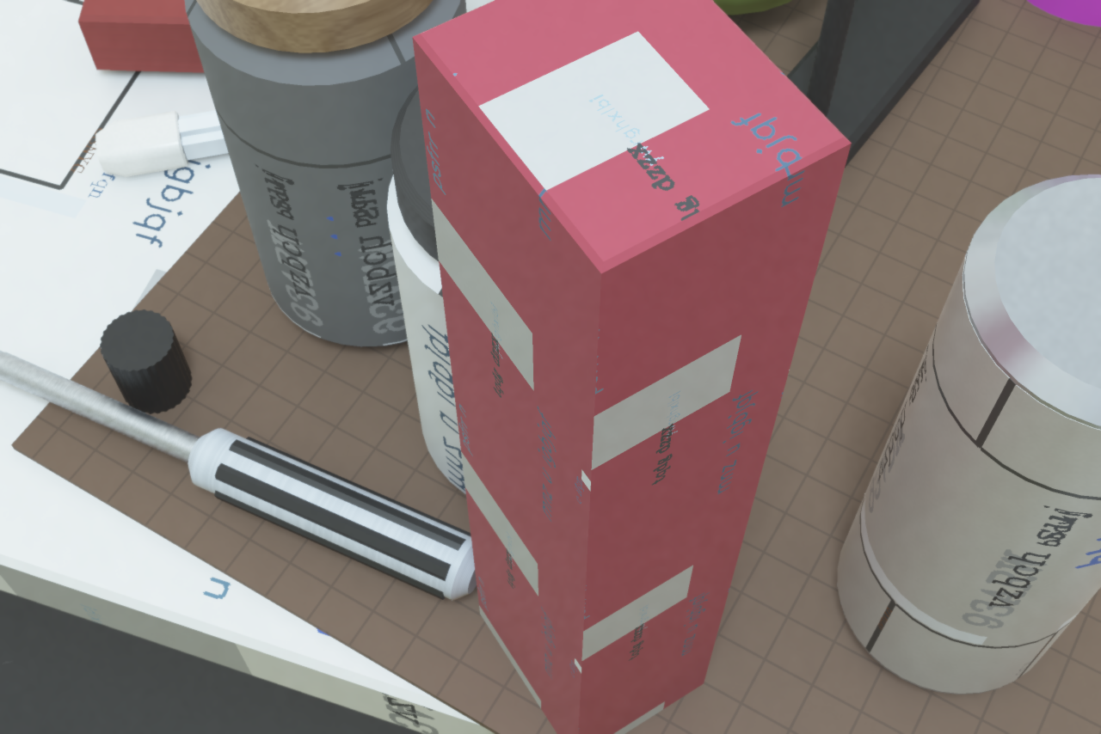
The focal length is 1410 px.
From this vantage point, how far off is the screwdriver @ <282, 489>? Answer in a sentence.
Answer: I'd say 0.345 m.
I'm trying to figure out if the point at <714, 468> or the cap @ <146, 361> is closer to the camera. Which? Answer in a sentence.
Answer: The point at <714, 468> is nearer.
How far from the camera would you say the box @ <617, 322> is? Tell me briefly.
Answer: Maybe 0.170 m.
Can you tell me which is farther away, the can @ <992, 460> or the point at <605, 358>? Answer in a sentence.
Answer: I think the can @ <992, 460>.
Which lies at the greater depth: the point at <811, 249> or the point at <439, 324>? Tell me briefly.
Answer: the point at <439, 324>
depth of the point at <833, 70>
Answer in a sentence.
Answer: The point at <833, 70> sits about 0.395 m away.
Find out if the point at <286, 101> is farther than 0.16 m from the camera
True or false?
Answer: True
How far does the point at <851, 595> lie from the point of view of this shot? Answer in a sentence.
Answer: It's about 0.331 m away.
